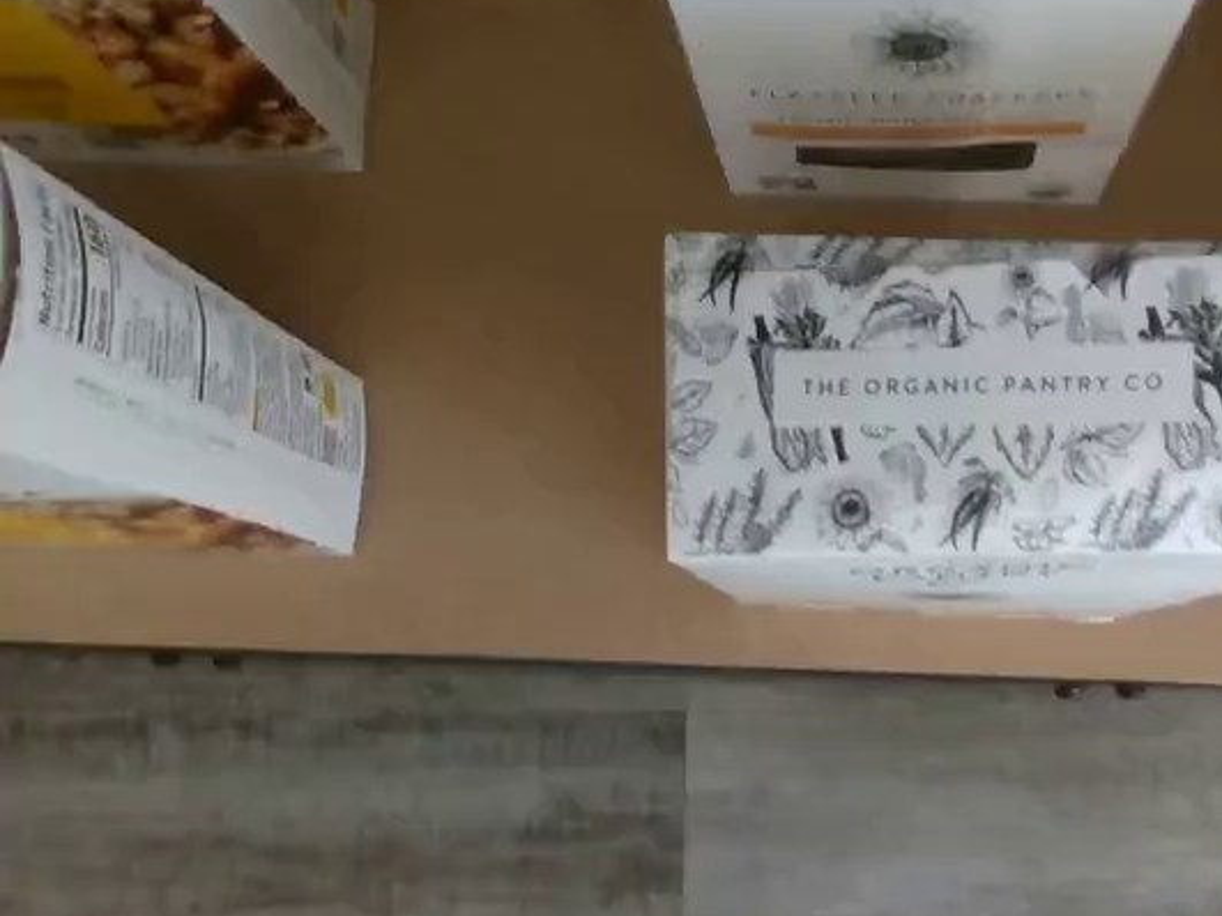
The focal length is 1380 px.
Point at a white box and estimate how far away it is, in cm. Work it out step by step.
Pixel: (995, 93)
Edge pixels: (700, 93), (1149, 93)
Span in pixels = 1149 - 700 = 449 px
Actual span ~ 11.8 cm
Distance = focal length * actual span / span in pixels = 1380 * 11.8 / 449 = 36.3 cm
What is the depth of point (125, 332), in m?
0.30
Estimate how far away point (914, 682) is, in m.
0.51
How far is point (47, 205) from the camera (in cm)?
27.3
